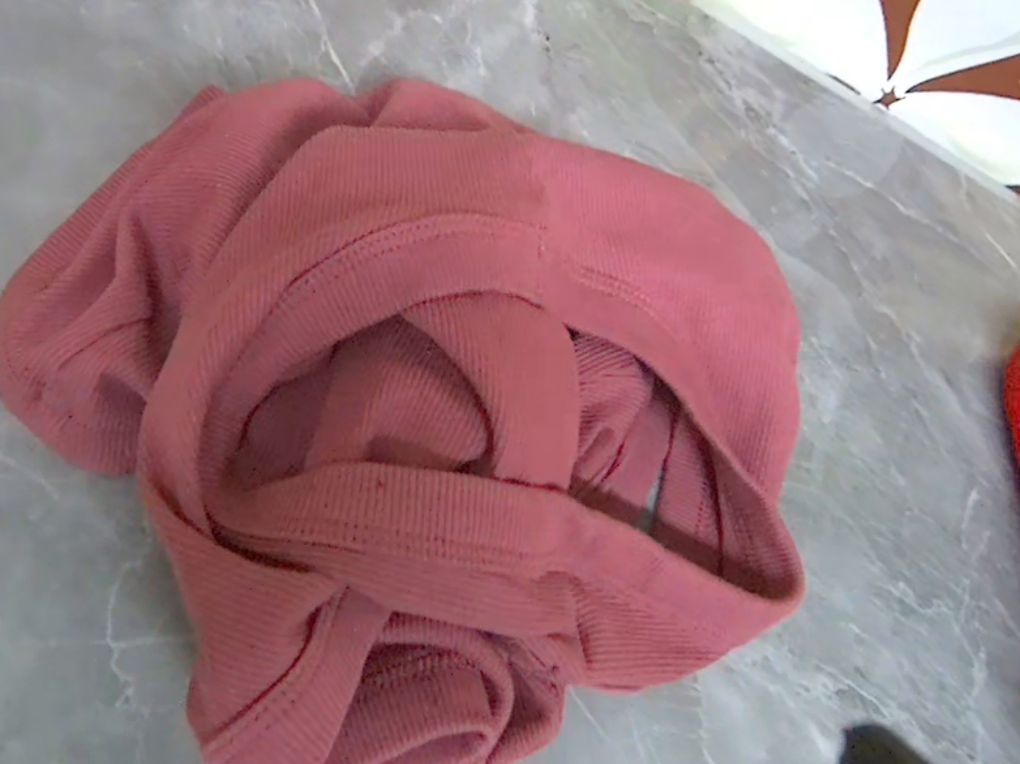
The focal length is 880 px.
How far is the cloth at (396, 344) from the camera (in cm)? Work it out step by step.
Physical size ≈ 18.4 cm
Endpoints: (253, 88), (588, 685)
Apparent size = √((588 − 253)² + (685 − 88)²) = 685 px
Distance from the camera = focal length × physical size / apparent size = 880 × 18.4 / 685 = 23.6 cm
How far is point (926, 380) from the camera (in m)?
0.364
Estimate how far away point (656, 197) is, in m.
0.281
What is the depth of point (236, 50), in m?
0.328
